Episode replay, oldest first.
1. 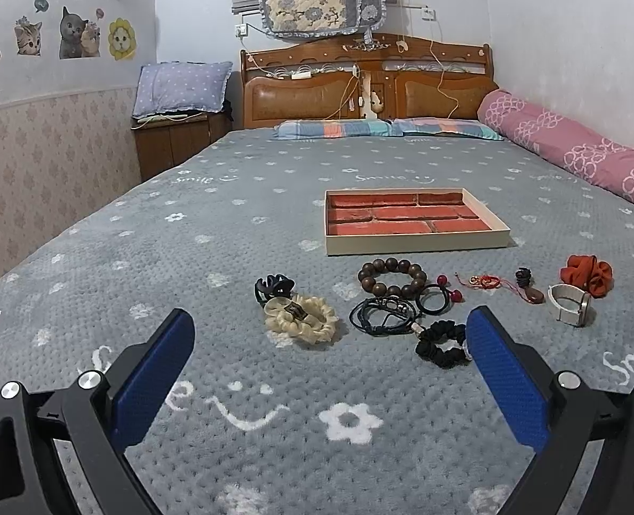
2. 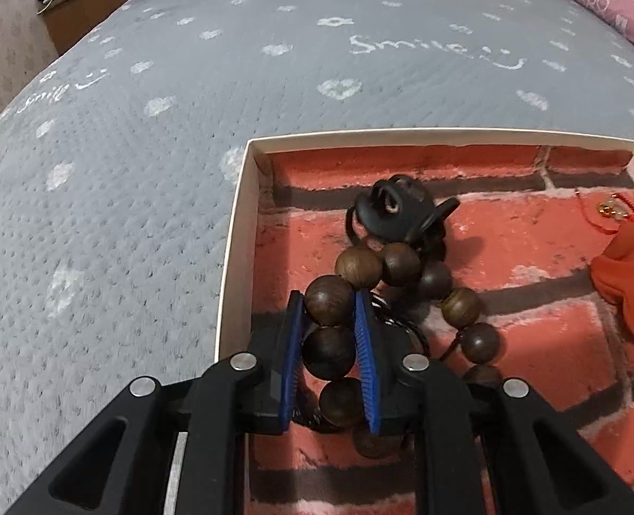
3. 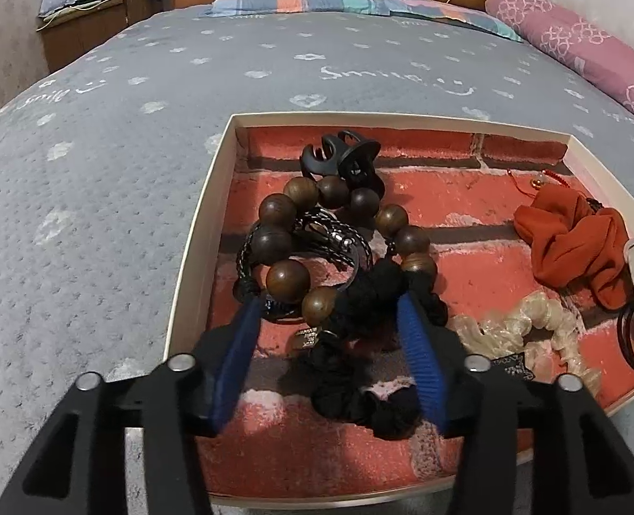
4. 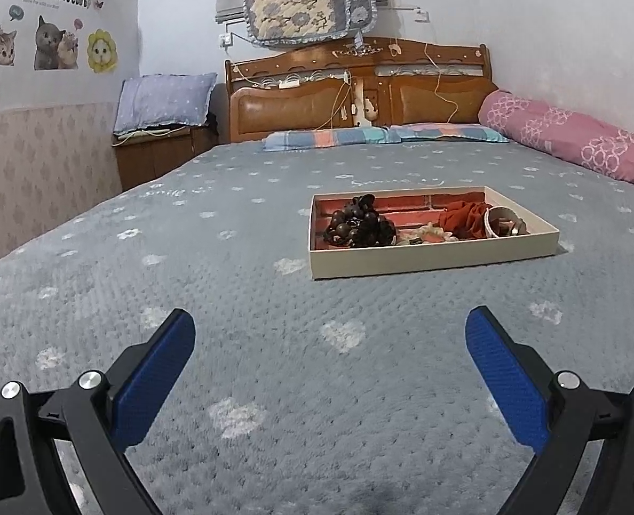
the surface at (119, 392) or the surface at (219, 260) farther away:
The surface at (219, 260).
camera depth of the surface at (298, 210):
24.5 in.
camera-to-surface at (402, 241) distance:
16.1 in.
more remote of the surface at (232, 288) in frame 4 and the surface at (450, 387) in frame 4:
The surface at (232, 288) in frame 4.
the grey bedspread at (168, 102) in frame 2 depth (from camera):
11.4 in.
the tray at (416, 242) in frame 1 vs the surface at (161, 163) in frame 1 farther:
The surface at (161, 163) in frame 1.
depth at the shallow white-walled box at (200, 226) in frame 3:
6.1 in.
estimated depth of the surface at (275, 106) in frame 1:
78.0 in.
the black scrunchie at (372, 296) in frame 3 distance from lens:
4.9 in.
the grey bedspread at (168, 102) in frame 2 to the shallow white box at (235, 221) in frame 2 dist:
8.9 in.
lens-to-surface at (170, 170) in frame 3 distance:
9.4 in.
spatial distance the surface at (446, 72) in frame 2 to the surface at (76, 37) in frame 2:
68.0 in.
